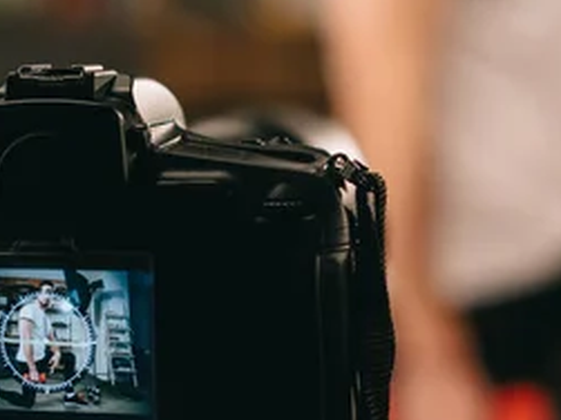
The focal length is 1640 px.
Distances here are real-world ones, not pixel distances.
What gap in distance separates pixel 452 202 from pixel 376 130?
151mm

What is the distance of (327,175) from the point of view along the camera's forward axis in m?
0.44

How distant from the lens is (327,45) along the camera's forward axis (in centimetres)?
374

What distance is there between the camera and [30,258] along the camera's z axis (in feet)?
1.39

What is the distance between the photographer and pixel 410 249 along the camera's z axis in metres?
1.35

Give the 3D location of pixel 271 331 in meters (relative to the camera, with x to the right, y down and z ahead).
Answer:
(0.00, 0.03, 0.43)

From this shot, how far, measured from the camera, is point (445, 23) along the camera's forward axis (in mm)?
1432

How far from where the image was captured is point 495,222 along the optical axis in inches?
57.8

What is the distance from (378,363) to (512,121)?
3.42ft

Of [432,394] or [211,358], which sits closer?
[211,358]

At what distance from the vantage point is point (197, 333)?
0.43m

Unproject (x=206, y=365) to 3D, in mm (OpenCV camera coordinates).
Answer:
(-19, 41, 430)

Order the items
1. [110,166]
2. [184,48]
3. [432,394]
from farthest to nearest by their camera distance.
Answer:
[184,48] → [432,394] → [110,166]

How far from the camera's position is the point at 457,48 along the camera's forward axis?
4.76 feet

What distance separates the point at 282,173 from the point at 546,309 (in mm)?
1107

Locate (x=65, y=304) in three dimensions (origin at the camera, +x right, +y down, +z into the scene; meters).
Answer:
(-0.06, 0.02, 0.43)

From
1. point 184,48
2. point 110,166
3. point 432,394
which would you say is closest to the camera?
point 110,166

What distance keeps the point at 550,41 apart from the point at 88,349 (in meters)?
1.11

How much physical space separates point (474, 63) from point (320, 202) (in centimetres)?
104

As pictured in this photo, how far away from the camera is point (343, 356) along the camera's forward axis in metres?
0.43

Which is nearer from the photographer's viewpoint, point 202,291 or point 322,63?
point 202,291

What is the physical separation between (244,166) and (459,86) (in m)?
1.04

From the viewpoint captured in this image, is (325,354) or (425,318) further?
(425,318)
